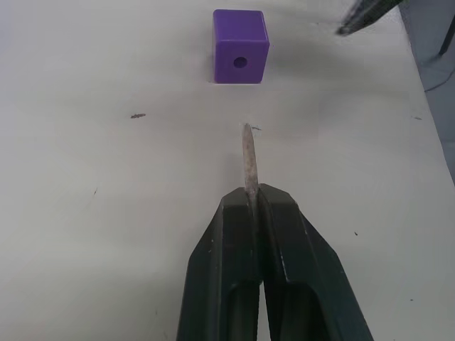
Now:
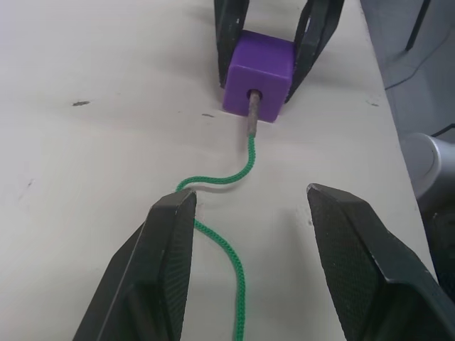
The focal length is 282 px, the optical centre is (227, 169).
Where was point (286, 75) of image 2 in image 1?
moved
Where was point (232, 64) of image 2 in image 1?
moved
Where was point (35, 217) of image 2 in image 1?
[102, 222]
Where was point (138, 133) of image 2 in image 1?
[191, 144]
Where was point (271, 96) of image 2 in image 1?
moved
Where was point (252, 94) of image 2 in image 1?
moved
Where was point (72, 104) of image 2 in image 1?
[131, 116]
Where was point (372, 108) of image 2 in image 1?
[416, 121]
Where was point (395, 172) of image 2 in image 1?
[441, 187]
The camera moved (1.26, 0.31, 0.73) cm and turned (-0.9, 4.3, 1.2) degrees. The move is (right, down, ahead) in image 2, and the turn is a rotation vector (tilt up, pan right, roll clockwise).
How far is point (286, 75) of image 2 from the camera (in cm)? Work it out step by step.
Match in image 1: it moved, so can't triangulate
Depth ≈ 12.3 cm
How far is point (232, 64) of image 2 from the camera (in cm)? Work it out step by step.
Match in image 1: it moved, so can't triangulate
Depth ≈ 12.4 cm
